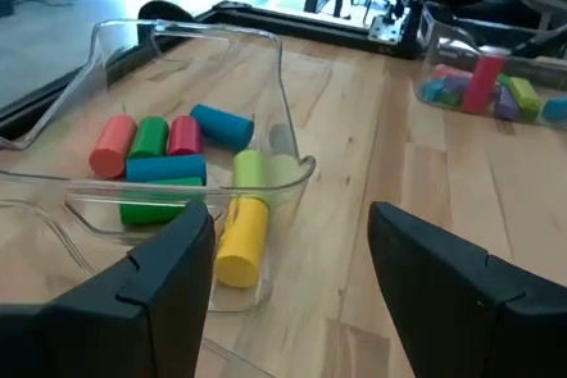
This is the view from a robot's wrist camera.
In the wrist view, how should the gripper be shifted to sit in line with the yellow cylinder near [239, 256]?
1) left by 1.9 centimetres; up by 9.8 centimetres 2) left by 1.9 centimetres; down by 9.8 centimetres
2)

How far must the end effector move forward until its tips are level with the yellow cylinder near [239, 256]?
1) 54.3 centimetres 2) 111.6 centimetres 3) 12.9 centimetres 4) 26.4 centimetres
3)

